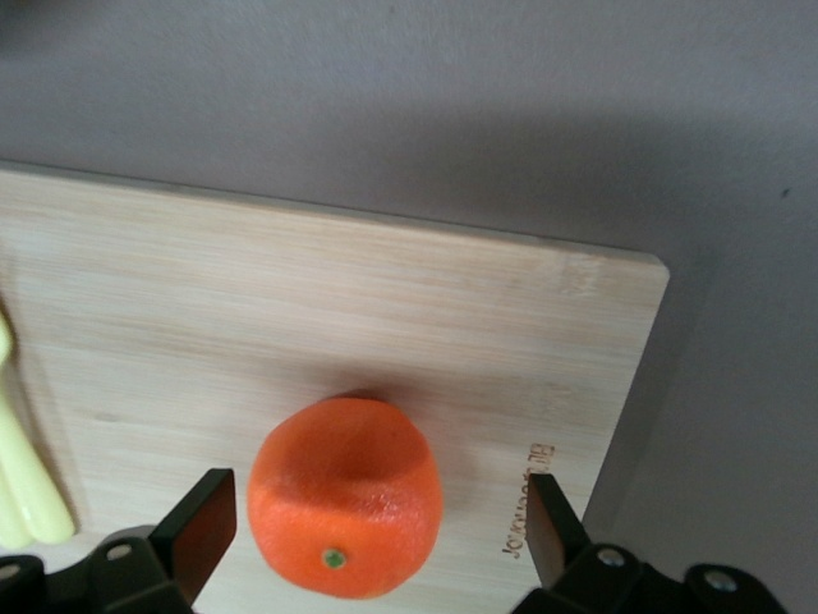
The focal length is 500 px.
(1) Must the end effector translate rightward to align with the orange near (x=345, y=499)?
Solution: No
